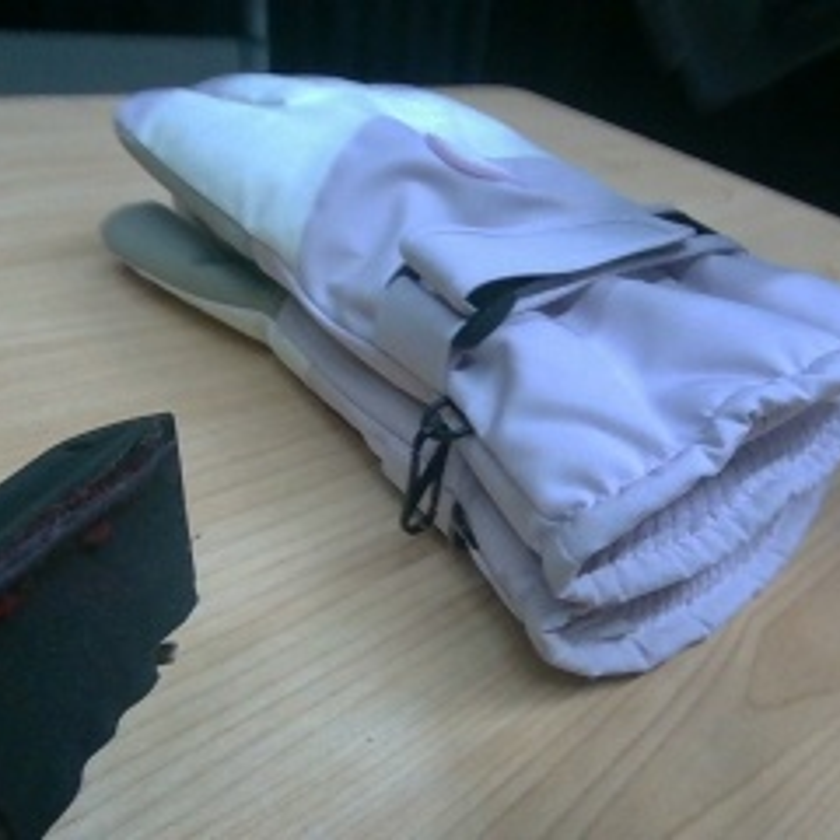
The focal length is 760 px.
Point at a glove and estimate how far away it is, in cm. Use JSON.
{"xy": [652, 376], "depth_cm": 15.6}
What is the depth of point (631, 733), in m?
0.15
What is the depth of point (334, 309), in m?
0.19
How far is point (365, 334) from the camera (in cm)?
18.3
